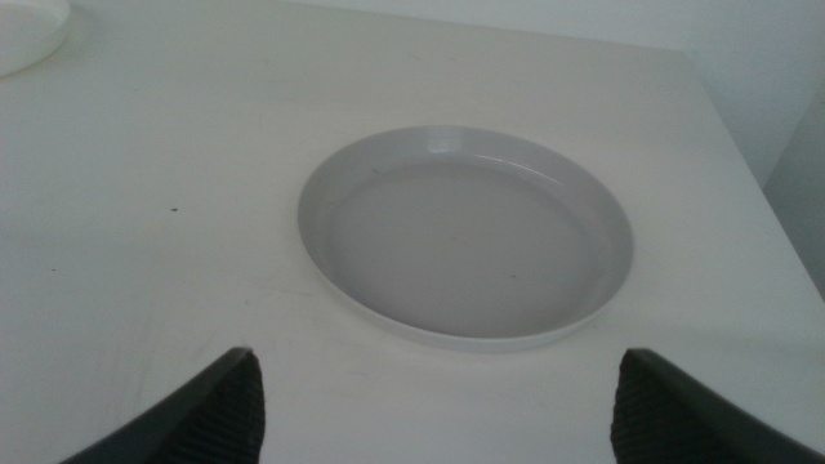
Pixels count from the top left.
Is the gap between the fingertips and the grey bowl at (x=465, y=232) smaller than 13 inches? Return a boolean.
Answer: true
